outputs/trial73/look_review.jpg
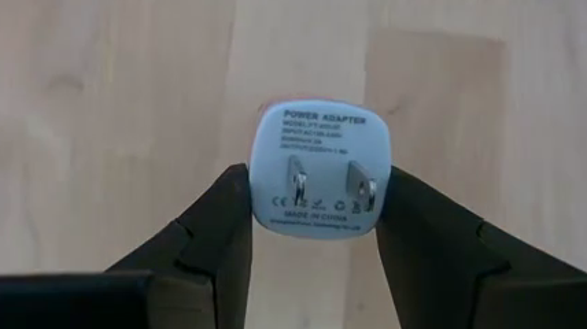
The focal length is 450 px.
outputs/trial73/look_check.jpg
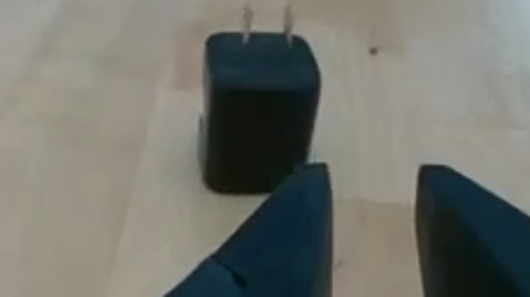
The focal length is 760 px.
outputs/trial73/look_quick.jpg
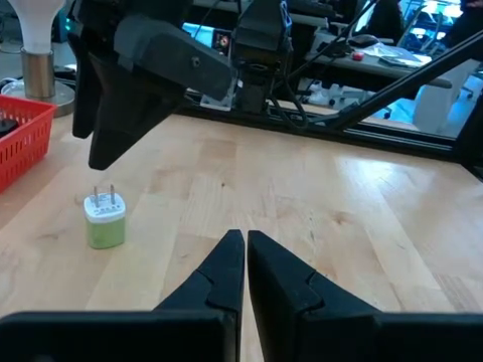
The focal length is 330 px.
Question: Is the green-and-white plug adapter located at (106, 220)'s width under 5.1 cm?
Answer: Yep

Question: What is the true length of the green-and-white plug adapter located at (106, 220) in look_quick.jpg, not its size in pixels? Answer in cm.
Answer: 4.5 cm

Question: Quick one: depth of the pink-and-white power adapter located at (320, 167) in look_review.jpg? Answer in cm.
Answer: 9.6 cm

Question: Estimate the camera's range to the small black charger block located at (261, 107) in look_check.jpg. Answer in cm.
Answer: 20.5 cm

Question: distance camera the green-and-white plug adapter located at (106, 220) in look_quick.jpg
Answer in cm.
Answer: 24.8 cm

